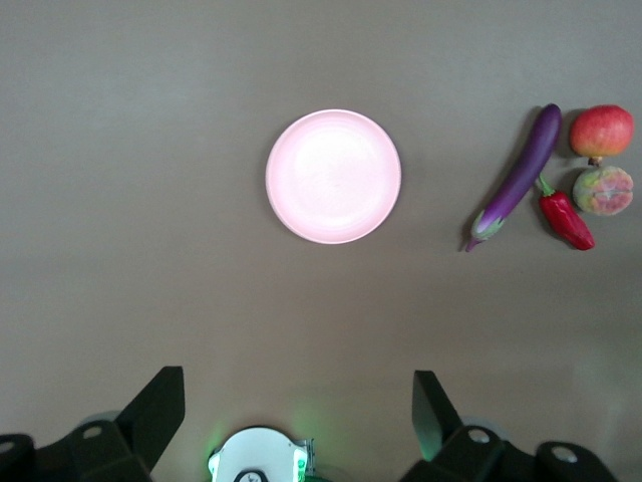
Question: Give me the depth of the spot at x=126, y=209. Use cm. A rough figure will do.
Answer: approximately 59 cm

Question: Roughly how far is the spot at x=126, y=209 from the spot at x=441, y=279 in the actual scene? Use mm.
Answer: approximately 523 mm

